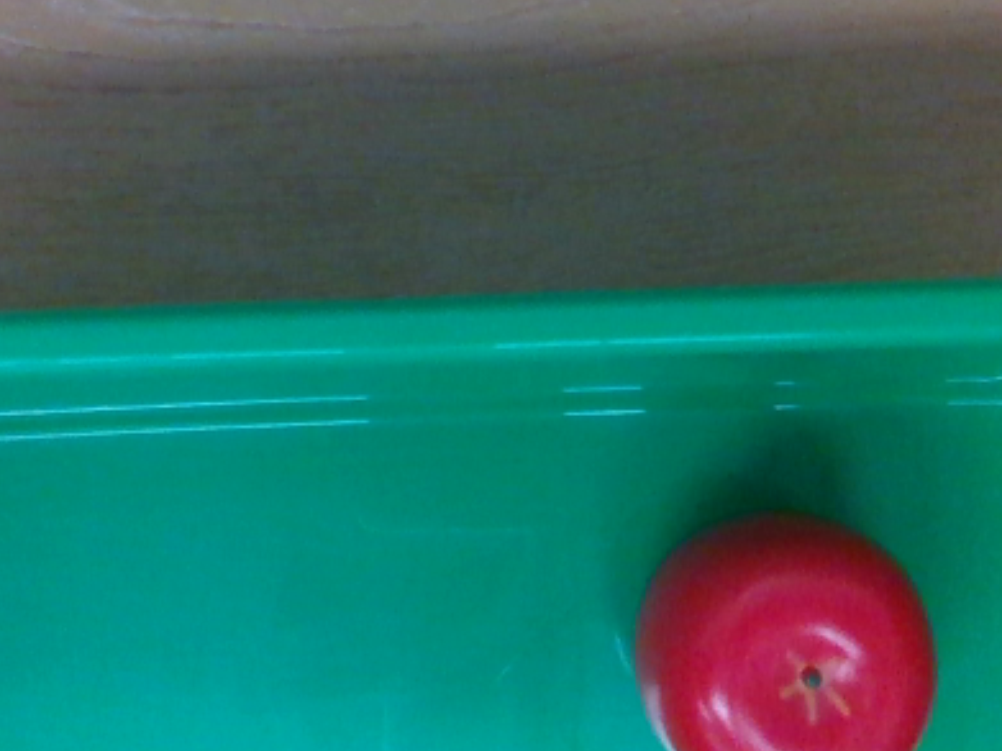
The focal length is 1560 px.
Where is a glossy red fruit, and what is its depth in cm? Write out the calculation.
Pixel: (782, 631)
Edge pixels: (636, 665), (934, 665)
Apparent span = 934 - 636 = 298 px
Physical span ≈ 7.3 cm
Depth = focal length * physical span / apparent span = 1560 * 7.3 / 298 = 38.2 cm
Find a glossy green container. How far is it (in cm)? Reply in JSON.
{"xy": [144, 631], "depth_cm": 44.0}
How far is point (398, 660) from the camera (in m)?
0.443
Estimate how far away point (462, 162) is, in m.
0.442
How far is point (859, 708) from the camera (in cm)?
37.3
